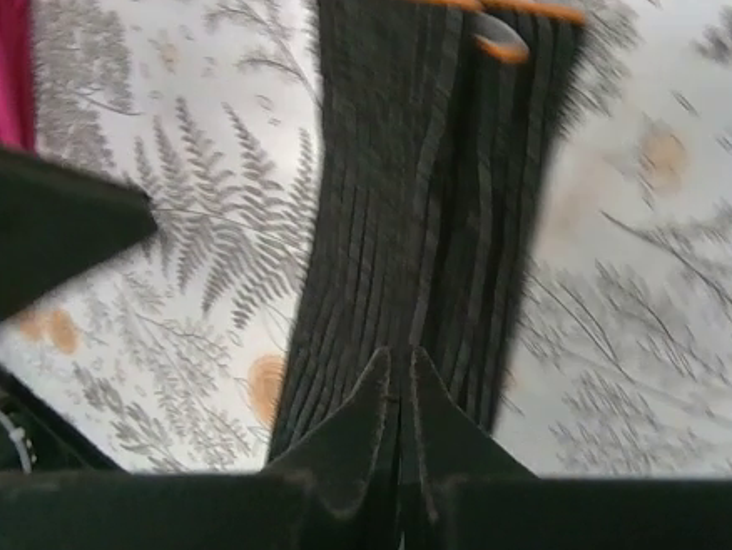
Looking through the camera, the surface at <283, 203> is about 272 millimetres away.
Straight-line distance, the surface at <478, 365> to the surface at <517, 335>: 17 millimetres.
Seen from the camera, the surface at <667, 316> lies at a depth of 191 millimetres.
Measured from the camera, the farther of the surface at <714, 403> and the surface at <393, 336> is the surface at <393, 336>.
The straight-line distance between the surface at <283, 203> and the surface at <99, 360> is 179 millimetres.
